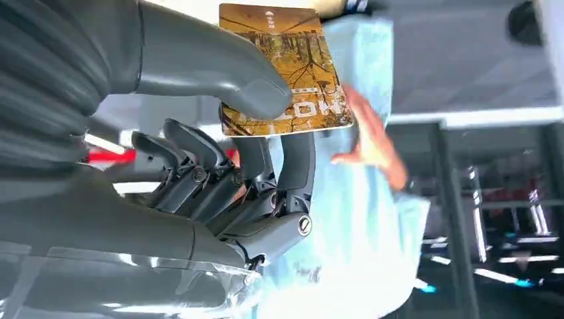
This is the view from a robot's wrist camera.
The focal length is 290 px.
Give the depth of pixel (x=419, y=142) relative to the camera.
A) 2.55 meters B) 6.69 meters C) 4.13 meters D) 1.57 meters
C

